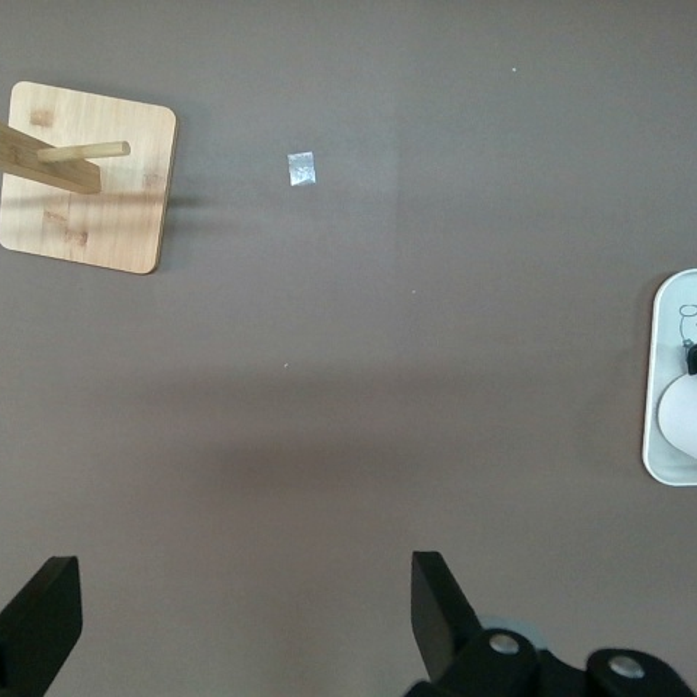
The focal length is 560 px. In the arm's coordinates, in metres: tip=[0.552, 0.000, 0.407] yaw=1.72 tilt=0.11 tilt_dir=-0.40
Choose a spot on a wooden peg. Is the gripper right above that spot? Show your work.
Wooden peg: at (116, 148)
Going straight down, the gripper lands at: (297, 343)
Error right in the image ≈ -0.117 m
Error up in the image ≈ 0.163 m
Image right, in the arm's axes = (cos(yaw), sin(yaw)) = (cos(1.72), sin(1.72)) = (-0.149, 0.989)
Image up, in the arm's axes = (-sin(yaw), cos(yaw)) = (-0.989, -0.149)
Move = error right × image right + error up × image up = -0.117 × (-0.149, 0.989) + 0.163 × (-0.989, -0.149) = (-0.144, -0.140) m
Target = tip + move = (0.552, 0.000) + (-0.144, -0.140) = (0.408, -0.140) m
Distance to move = √((-0.144)² + (-0.140)²) = 0.201 m
Lined up (within 0.02 m)? 0.201 ≥ 0.02, so no
